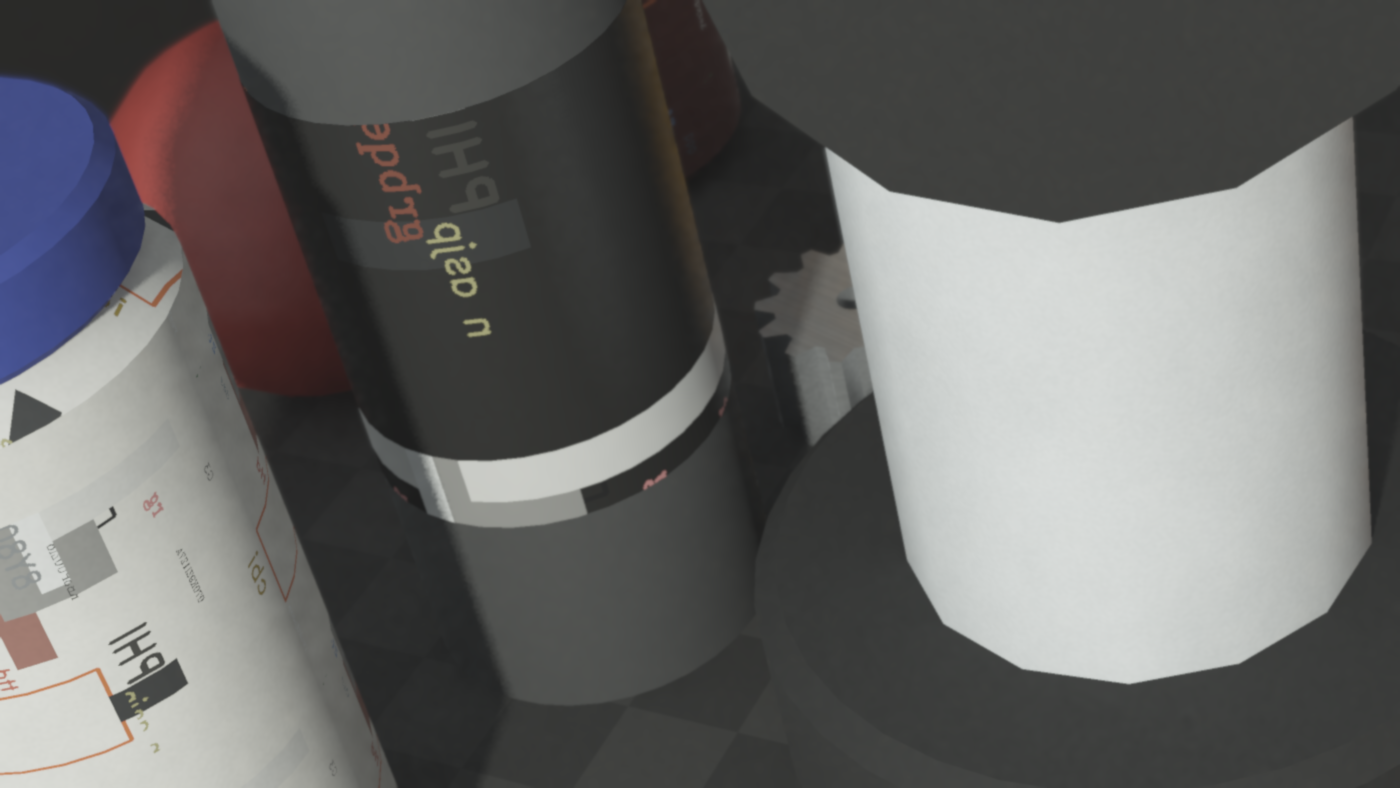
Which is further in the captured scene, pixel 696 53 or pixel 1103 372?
pixel 696 53

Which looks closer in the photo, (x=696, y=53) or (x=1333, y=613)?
(x=1333, y=613)

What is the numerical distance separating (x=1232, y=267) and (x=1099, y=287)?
0.017 metres

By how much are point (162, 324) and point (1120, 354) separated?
0.118 metres

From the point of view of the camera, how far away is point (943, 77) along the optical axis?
0.264 m

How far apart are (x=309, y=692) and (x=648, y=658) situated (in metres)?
0.080

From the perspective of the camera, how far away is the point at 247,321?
17.88 inches

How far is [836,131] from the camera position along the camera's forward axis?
26.8 centimetres

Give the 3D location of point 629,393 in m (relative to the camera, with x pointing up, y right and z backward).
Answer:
(0.000, -0.011, -0.377)

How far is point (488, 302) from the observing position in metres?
0.359

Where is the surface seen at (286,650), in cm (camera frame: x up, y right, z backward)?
(-3.5, -5.6, -33.3)

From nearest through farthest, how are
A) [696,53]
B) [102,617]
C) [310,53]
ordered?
[102,617]
[310,53]
[696,53]

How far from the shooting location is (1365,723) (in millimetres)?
327

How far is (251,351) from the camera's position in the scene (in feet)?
1.509

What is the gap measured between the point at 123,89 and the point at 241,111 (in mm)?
616

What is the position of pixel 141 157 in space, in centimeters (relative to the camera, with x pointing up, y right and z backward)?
(4.4, -10.3, -45.5)

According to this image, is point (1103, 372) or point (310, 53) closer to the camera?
point (1103, 372)

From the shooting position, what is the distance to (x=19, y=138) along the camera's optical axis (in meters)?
0.304

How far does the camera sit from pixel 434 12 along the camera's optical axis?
33.1cm

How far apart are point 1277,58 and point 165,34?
852 millimetres

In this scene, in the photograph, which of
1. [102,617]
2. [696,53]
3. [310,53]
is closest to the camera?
[102,617]

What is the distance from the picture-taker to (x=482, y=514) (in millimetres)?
386

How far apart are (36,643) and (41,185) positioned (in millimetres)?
57
